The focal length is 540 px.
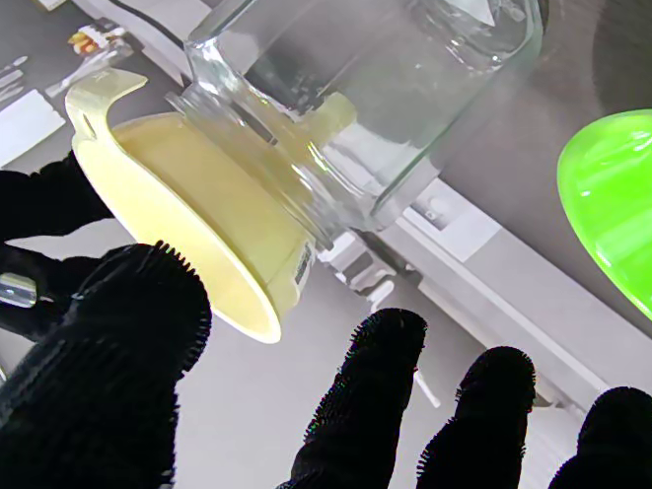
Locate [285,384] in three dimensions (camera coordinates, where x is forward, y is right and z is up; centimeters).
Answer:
(48.6, -3.3, -12.4)

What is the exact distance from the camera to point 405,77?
22.0 centimetres

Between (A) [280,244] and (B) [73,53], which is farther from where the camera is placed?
(B) [73,53]

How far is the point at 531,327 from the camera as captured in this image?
0.46m

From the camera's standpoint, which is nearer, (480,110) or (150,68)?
(480,110)

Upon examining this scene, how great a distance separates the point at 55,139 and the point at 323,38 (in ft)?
1.91

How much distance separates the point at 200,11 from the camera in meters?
0.76

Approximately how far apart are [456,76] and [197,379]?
0.38 m

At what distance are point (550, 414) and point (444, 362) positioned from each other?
9.8 centimetres

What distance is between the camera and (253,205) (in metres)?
0.22

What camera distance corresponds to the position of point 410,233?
0.53 meters

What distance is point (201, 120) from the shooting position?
0.722ft

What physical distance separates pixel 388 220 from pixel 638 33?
12.2 centimetres

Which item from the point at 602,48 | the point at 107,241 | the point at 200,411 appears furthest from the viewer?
the point at 107,241

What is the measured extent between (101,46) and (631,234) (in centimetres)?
73.8

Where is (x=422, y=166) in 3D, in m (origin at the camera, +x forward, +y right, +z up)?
(0.221, 0.041, 0.033)

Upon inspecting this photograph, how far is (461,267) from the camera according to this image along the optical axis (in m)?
0.50

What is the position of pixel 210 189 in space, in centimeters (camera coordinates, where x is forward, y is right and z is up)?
(21.3, -4.2, 2.1)

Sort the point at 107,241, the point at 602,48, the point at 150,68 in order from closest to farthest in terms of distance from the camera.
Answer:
the point at 602,48 < the point at 107,241 < the point at 150,68

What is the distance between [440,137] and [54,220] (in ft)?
0.75

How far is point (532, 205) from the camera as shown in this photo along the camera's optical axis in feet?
1.36

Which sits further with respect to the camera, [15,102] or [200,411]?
[15,102]

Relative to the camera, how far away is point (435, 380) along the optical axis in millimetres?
460
